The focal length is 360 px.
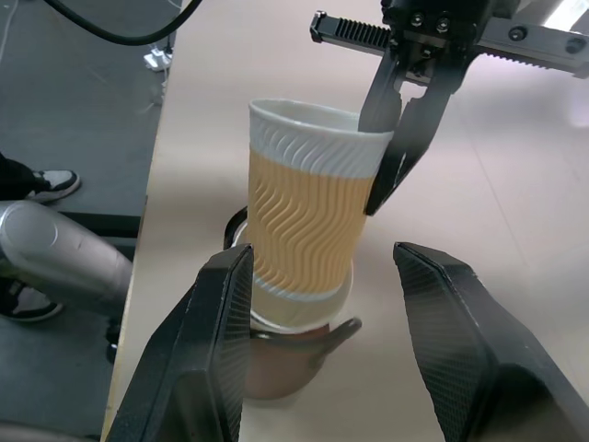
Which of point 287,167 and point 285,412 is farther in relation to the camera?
point 285,412

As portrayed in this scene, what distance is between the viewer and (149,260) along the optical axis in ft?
0.996

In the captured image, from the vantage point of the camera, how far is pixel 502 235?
0.391 metres

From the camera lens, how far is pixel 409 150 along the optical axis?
0.155 meters

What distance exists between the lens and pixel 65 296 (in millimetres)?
445

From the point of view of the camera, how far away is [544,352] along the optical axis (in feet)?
0.201

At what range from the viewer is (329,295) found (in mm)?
182

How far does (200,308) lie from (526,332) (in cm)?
5.9

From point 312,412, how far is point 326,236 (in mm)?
164

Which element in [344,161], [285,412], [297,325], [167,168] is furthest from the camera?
[167,168]

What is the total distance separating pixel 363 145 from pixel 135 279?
229 mm

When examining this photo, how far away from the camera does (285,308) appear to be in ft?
0.591

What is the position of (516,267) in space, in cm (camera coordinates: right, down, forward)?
(23.3, 4.7, 37.1)

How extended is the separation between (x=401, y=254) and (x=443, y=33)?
0.104 metres

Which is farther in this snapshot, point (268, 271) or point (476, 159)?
point (476, 159)

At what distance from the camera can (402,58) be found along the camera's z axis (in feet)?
0.520

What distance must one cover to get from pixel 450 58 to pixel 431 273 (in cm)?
11.1

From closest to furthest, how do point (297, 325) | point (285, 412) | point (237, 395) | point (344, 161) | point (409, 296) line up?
point (237, 395) → point (409, 296) → point (344, 161) → point (297, 325) → point (285, 412)

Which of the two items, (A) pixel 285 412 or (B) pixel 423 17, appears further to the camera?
(A) pixel 285 412

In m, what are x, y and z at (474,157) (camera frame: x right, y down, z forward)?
(0.228, -0.081, 0.448)

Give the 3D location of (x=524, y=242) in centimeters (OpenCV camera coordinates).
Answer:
(25.4, 2.2, 39.1)

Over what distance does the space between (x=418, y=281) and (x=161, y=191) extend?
300 millimetres

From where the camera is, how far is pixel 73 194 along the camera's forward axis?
3.959 feet
